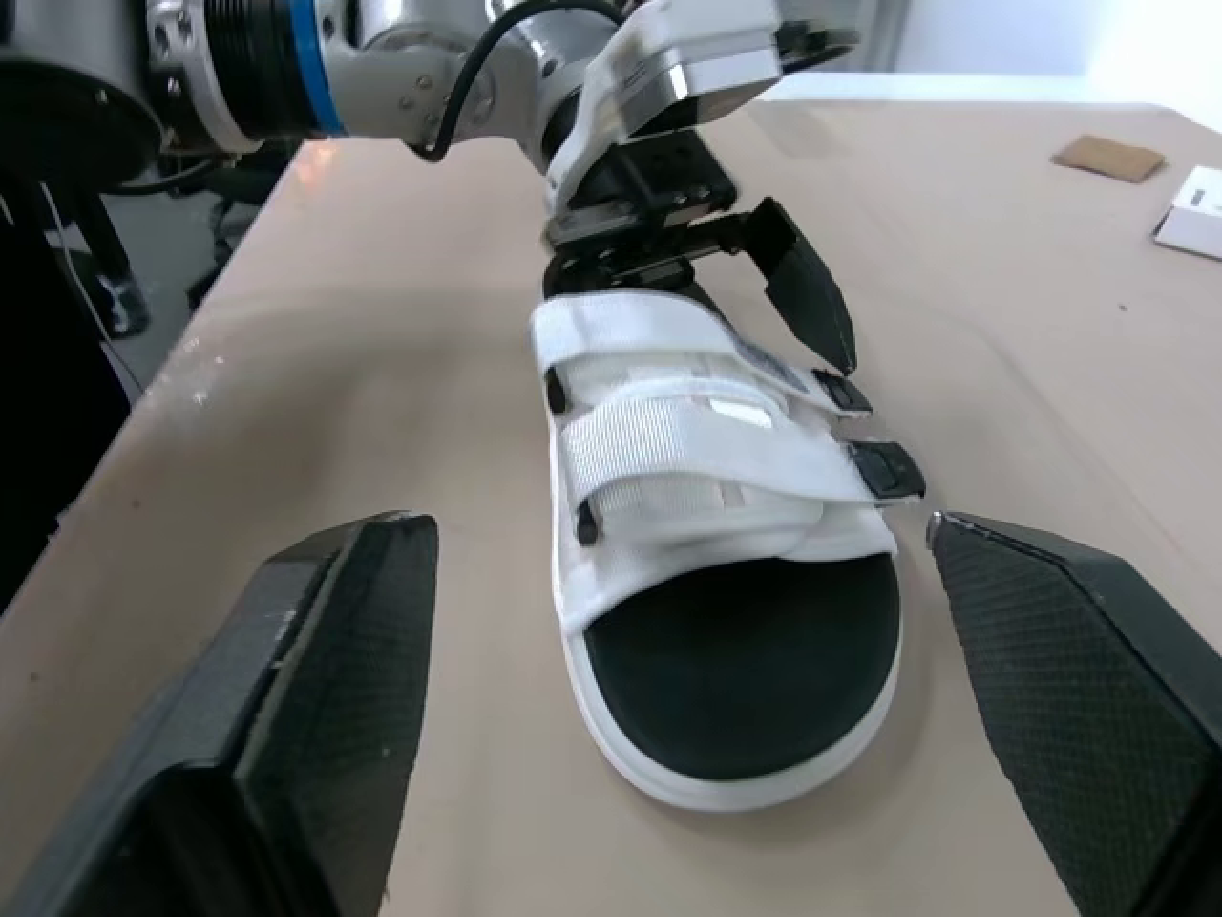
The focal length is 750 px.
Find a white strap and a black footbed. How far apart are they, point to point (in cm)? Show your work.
White strap: pixel (579, 325), depth ≈ 22.2 cm
Black footbed: pixel (736, 669), depth ≈ 19.0 cm
Difference across the image ≈ 10.2 cm
Depth difference = 22.2 − 19.0 = 3.2 cm
Total distance = √(difference across the image² + depth difference²) = √(10.2² + 3.2²) = 10.7 cm
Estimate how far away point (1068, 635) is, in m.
0.072
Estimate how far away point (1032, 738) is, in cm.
7.9
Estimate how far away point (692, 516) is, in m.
0.185
